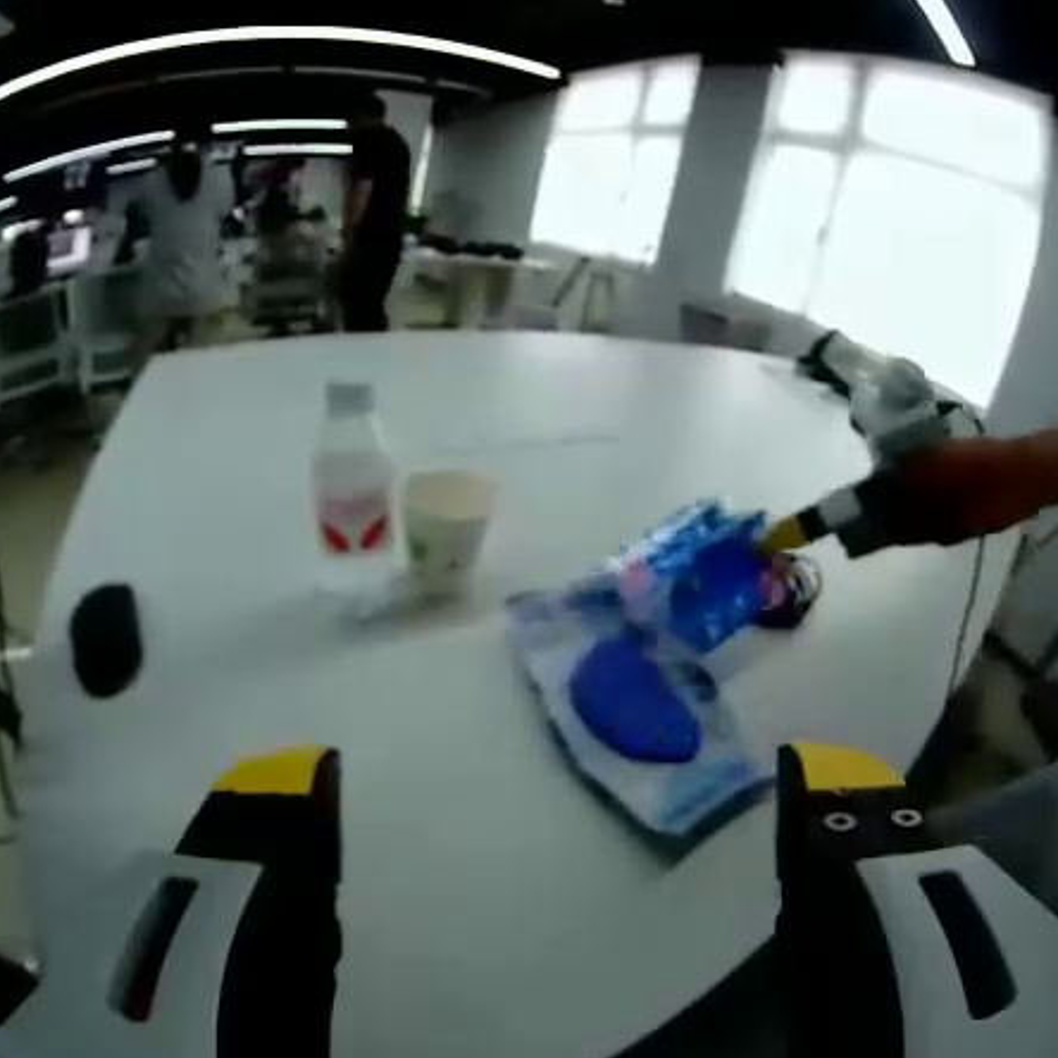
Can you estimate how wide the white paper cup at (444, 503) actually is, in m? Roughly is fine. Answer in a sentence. The breadth of the white paper cup at (444, 503) is about 0.06 meters.
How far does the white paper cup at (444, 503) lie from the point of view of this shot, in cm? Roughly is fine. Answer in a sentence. In this image, the depth of the white paper cup at (444, 503) is roughly 36 centimeters.
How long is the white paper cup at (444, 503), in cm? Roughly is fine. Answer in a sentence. Based on the photo, the length of the white paper cup at (444, 503) is estimated at 10 centimeters.
